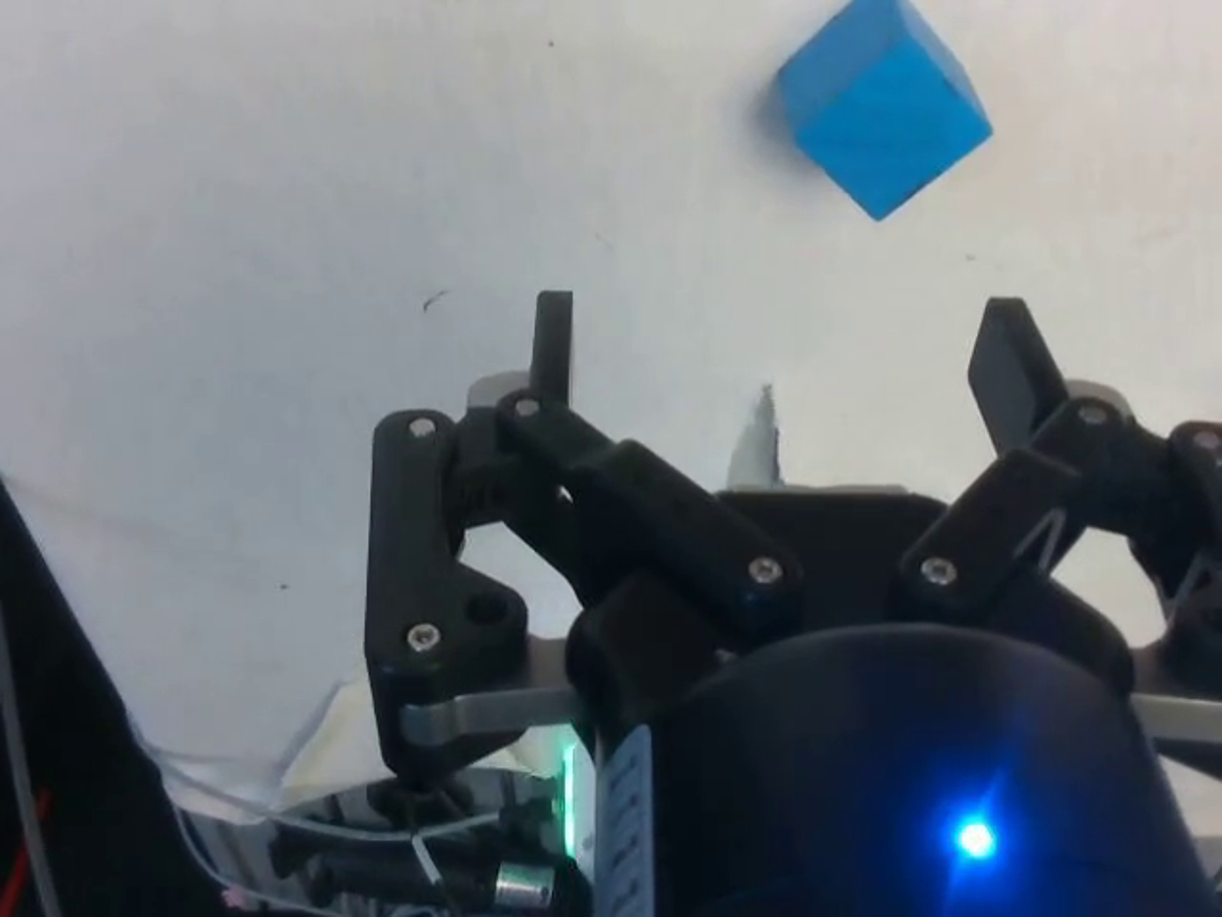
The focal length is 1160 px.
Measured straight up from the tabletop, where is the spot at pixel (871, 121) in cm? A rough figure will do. 5 centimetres.
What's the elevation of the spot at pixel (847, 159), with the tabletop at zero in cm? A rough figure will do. 5 centimetres.
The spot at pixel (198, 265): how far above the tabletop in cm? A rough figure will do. 0 centimetres.
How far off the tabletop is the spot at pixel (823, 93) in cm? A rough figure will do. 4 centimetres.
